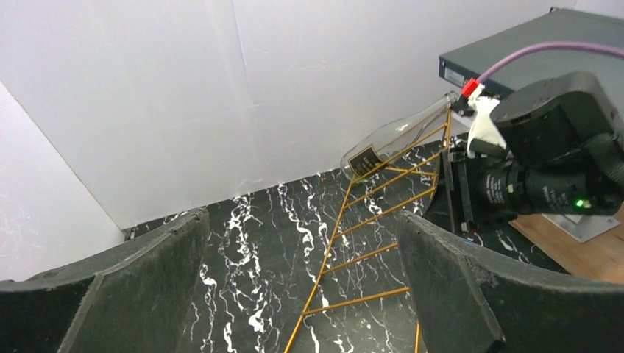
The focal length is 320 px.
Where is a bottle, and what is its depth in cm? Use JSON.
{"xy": [391, 139], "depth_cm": 67.9}
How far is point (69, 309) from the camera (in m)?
0.06
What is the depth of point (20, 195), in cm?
52.3
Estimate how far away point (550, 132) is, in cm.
23.8
